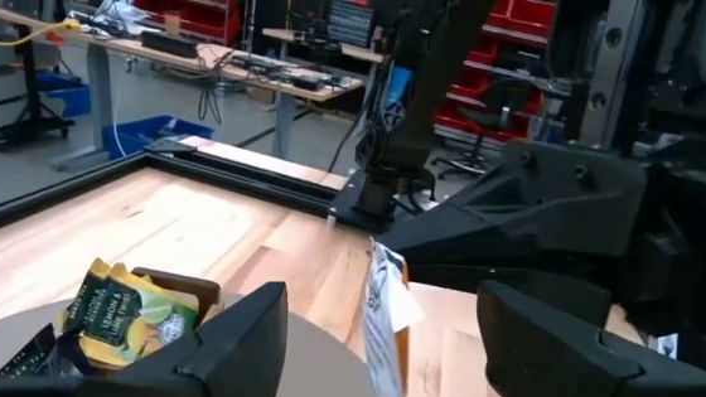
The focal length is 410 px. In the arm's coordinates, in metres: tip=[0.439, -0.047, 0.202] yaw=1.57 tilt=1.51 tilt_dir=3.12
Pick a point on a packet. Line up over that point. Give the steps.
Packet: at (145, 316)
Where the gripper would land: below the image
Offset right in the image: about -0.122 m
Offset up in the image: about 0.143 m
Image right, in the arm's axes = (cos(yaw), sin(yaw)) = (cos(1.57), sin(1.57)) = (0.001, 1.000)
Image up, in the arm's axes = (-sin(yaw), cos(yaw)) = (-1.000, 0.001)
Move = offset right * image right + offset up * image up = -0.122 * (0.001, 1.000) + 0.143 * (-1.000, 0.001) = (-0.143, -0.122) m
Goal = tip + move = (0.439, -0.047) + (-0.143, -0.122) = (0.296, -0.169) m
Length of the move = sqrt((-0.143)^2 + (-0.122)^2) = 0.188 m
Lined up before moving (within 0.02 m)? 0.188 >= 0.02, so no
